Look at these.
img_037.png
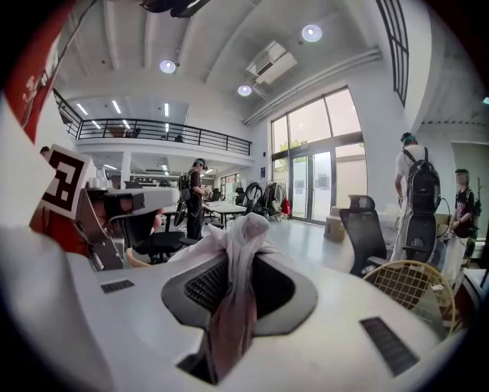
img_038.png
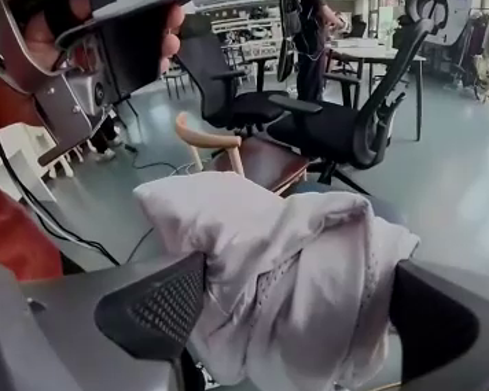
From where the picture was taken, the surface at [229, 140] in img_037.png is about 5.12 m away.
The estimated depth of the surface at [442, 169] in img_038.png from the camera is 1.17 m.
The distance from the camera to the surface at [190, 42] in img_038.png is 1.22 m.
